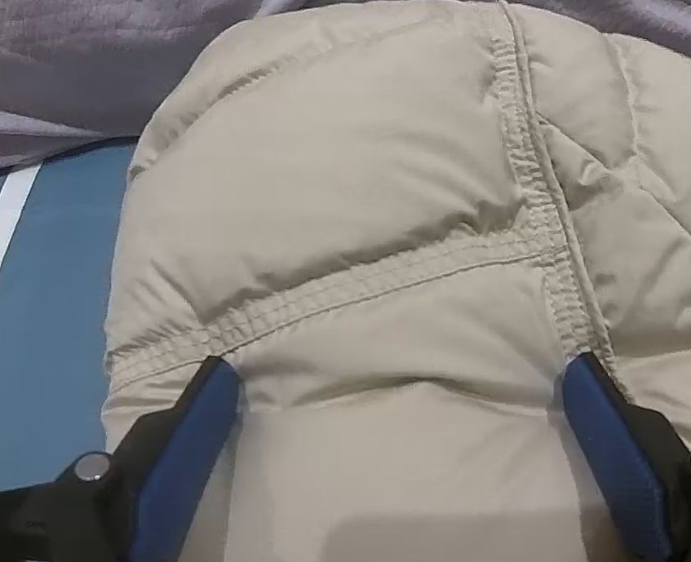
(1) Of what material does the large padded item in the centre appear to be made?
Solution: Smooth woven fabric, possibly nylon or polyester
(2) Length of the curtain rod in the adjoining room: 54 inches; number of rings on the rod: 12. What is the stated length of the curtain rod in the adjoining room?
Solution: The stated length of the curtain rod is 54 inches.
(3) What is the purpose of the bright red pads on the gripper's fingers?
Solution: The pads on the gripper's fingers are blue rather than red, and they appear to be intended for gripping objects.
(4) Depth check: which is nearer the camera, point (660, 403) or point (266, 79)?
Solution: point (660, 403)
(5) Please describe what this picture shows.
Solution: The picture shows a gripper with two blue-padded fingers positioned over a padded beige item with stitched seams, which lies on a blue surface beside greyish-purple fabric.
